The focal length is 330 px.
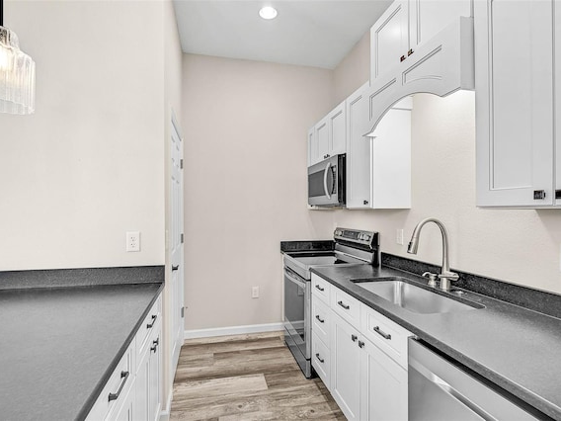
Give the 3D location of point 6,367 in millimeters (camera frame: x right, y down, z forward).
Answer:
(-781, 446, 937)

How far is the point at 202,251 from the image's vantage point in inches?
136

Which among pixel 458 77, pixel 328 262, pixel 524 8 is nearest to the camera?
pixel 524 8

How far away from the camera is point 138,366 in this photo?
54.4 inches

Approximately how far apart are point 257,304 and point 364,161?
2050mm

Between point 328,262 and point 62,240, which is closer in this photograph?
point 62,240

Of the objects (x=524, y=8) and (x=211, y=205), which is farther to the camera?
(x=211, y=205)

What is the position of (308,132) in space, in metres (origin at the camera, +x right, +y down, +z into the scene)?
(0.31, -0.85, 3.60)

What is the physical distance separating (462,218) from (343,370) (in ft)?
3.75

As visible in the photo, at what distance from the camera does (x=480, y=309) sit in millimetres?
1468

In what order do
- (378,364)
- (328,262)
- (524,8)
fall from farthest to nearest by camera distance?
1. (328,262)
2. (378,364)
3. (524,8)

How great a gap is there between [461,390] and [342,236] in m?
2.23

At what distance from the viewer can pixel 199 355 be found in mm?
3056

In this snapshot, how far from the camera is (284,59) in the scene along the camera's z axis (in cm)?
354

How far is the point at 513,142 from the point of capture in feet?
3.78

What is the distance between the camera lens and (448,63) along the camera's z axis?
138 centimetres

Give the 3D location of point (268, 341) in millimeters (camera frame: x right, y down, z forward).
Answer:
(-127, 1334, 3355)

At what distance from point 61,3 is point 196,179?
1.82 m

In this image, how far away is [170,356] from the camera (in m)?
2.24

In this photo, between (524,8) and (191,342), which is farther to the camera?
(191,342)

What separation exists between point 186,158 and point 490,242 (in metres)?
2.76

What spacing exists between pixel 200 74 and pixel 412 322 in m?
3.15

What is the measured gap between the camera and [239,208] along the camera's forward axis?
3539mm
